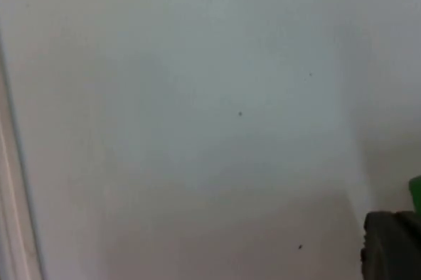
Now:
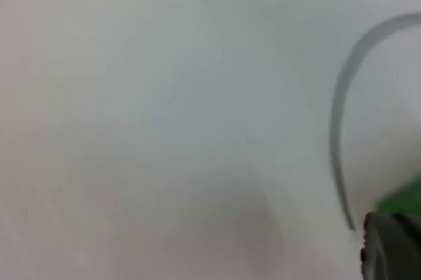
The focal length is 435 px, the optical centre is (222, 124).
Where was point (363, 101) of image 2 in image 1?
out of view
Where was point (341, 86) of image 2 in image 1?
out of view
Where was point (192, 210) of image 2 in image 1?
out of view
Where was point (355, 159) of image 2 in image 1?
out of view
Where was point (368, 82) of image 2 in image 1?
out of view
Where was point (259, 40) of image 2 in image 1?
out of view
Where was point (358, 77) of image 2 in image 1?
out of view
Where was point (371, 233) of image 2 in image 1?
on the gripper
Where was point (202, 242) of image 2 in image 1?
out of view
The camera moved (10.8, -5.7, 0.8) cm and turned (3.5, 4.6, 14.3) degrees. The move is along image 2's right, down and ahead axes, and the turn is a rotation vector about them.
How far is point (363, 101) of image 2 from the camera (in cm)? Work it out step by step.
Match in image 1: out of view, so can't triangulate
Depth by eye ~ 20.0 cm
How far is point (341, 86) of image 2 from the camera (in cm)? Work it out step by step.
Match in image 1: out of view, so can't triangulate
Depth by eye ~ 19.9 cm
